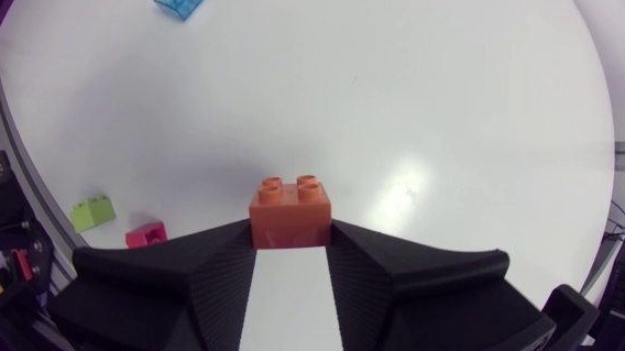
Prompt: What is the depth value of the point at 231,281? Measure in centimeters.
Response: 6.9

Prompt: Checking: how far is the point at 214,19 from my camera right now? Measure in centimeters.
Response: 16.4

Prompt: Does the point at 490,232 lie farther from the camera than the point at 106,231?
Response: Yep

